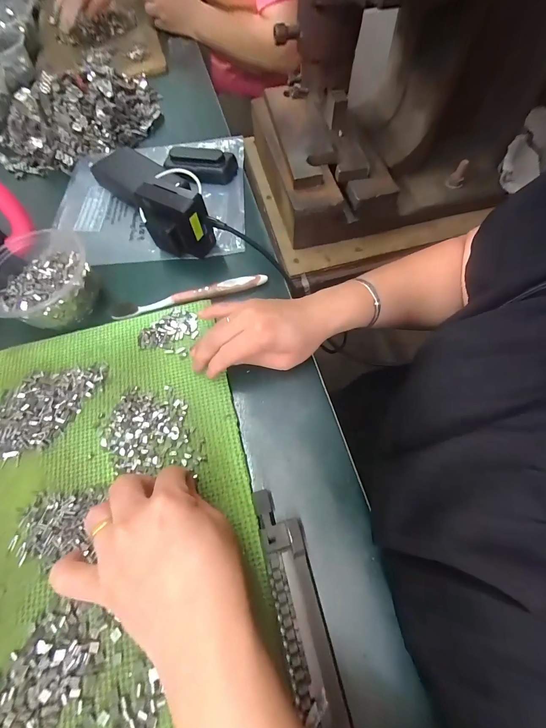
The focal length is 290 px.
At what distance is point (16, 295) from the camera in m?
0.322

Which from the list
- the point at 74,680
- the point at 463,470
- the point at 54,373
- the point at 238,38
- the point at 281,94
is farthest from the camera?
the point at 238,38

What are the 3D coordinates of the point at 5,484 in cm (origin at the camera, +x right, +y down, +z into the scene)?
(-24.3, 10.9, 26.1)

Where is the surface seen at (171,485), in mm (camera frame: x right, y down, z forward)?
(-67, 80, 190)

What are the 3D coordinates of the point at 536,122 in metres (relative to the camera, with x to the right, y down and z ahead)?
(0.352, -0.323, 0.384)

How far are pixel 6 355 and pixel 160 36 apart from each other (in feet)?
2.682

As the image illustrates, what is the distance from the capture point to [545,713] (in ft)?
0.373

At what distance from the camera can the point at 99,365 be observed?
306 mm

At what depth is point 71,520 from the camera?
0.790 feet

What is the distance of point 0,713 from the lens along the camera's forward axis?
19.8 cm

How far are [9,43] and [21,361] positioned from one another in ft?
2.491

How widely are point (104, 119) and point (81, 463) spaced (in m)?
0.547

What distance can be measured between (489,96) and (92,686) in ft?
2.169

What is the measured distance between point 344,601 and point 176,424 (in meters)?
0.199

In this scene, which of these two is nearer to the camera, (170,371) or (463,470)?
(463,470)

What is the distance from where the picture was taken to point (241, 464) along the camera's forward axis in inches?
10.08

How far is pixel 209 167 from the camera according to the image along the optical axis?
42.4 cm

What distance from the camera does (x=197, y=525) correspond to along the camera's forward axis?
0.175 metres

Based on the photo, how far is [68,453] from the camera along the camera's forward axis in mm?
270

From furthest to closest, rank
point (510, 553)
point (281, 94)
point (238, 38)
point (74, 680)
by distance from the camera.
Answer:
point (238, 38)
point (281, 94)
point (74, 680)
point (510, 553)

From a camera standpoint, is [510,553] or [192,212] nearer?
[510,553]

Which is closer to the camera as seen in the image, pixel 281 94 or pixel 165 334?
pixel 165 334

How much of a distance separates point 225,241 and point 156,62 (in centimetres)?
55.8
